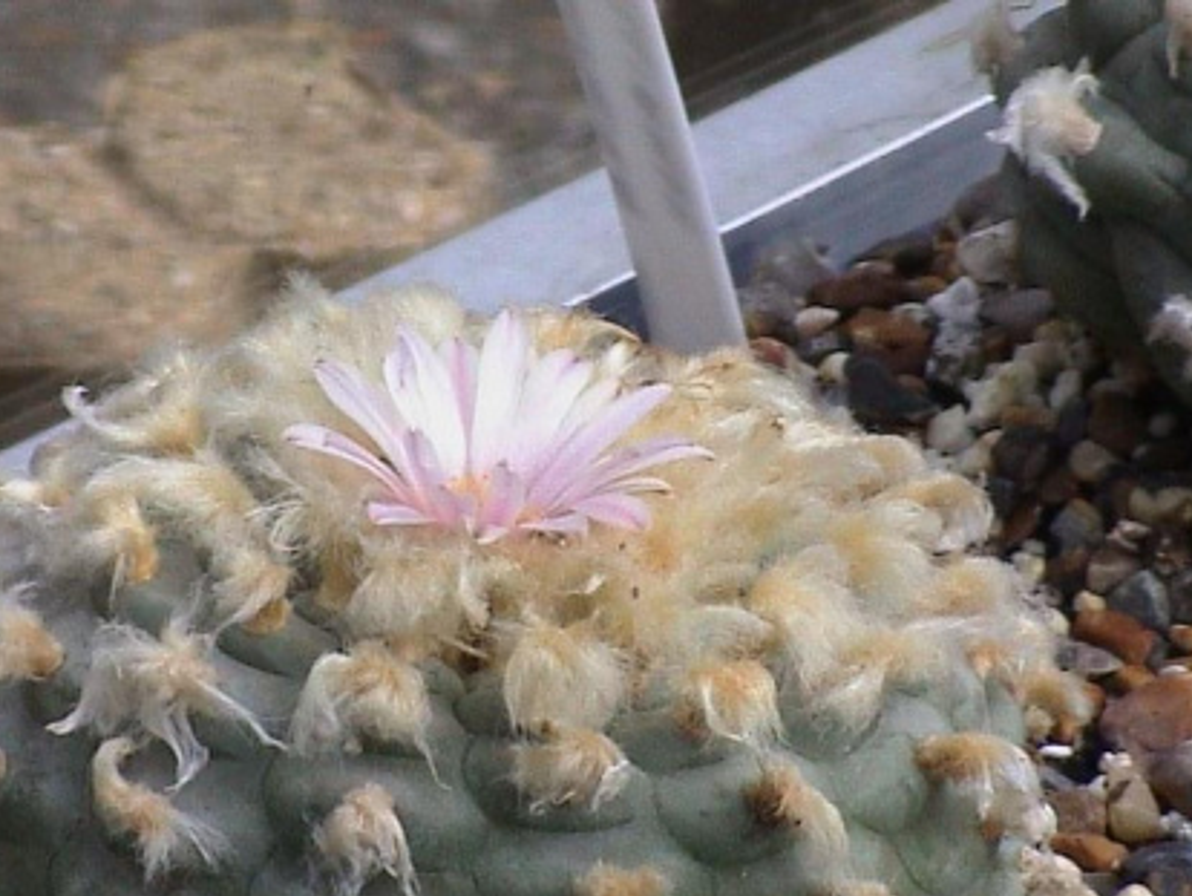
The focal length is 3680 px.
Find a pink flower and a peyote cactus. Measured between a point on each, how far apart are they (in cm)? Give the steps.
Pink flower: at (496, 436), depth ≈ 24.9 cm
Peyote cactus: at (485, 756), depth ≈ 23.8 cm
Difference across the image ≈ 2.1 cm
Depth difference = 24.9 - 23.8 = 1.1 cm
Distance = sqrt(difference across the image^2 + depth difference^2) = sqrt(2.1^2 + 1.1^2) = 2.4 cm
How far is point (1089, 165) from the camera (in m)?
0.30
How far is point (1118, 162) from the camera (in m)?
0.30
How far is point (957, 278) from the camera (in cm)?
36.4
